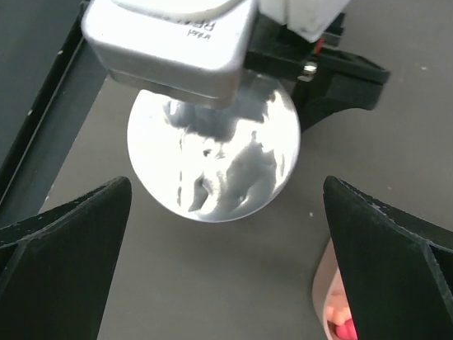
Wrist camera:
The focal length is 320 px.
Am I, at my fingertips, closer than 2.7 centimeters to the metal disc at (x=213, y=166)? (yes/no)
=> Yes
